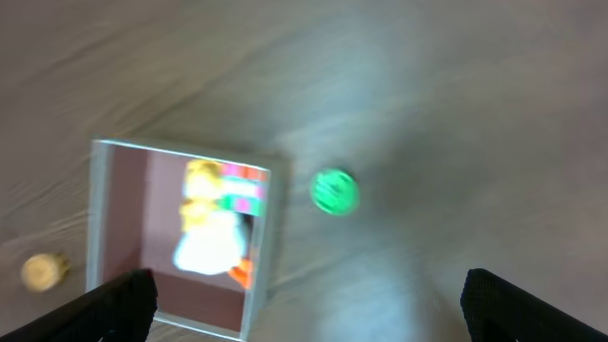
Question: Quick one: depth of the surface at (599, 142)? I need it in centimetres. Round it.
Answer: 34

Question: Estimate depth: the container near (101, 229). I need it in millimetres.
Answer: 369

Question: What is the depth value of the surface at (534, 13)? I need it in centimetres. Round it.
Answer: 34

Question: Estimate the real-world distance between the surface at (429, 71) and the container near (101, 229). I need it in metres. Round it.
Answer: 0.42

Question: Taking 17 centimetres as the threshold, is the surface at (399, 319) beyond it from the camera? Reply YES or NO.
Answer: YES

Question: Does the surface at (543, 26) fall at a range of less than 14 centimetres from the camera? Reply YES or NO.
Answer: NO

